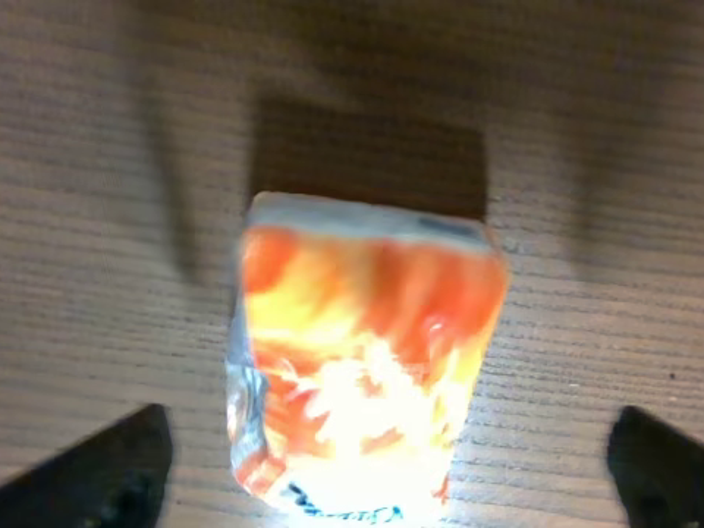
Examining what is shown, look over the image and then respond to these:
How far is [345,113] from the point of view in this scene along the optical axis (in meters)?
0.100

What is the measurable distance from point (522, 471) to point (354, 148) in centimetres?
11.2

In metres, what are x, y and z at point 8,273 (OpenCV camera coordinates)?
(-0.082, 0.002, 0.118)

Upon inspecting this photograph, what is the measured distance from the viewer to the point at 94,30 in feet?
0.311

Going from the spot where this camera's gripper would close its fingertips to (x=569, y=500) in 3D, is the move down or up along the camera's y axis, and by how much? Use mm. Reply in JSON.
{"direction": "down", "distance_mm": 43}

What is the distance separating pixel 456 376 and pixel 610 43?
74 mm

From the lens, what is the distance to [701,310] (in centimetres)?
11.8

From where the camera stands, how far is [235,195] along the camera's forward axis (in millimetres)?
108

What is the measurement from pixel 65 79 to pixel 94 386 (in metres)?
0.078

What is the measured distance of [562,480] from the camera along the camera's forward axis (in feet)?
0.477

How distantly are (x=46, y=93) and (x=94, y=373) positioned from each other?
0.232ft

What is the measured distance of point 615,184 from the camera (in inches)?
4.12

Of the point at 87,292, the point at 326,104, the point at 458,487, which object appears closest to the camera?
the point at 326,104

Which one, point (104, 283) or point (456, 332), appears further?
point (104, 283)

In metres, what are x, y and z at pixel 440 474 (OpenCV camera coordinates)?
(0.020, 0.046, 0.103)

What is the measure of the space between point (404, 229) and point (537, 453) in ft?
0.317

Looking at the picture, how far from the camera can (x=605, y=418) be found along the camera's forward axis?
135 mm

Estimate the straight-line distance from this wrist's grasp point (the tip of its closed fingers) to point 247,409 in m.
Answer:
0.027

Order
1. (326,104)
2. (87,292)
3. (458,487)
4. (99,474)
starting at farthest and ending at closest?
(458,487), (87,292), (326,104), (99,474)

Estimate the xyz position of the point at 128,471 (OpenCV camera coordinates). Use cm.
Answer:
(-3.9, 3.6, 8.5)

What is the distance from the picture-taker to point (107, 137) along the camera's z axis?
0.104 m

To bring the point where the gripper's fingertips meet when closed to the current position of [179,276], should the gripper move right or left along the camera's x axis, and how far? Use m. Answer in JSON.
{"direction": "left", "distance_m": 0.047}

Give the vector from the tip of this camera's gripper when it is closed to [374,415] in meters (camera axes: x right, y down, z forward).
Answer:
(-0.001, -0.005, -0.004)

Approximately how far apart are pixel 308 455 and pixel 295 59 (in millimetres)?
79

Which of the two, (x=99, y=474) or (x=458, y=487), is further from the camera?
(x=458, y=487)

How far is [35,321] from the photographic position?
124 millimetres
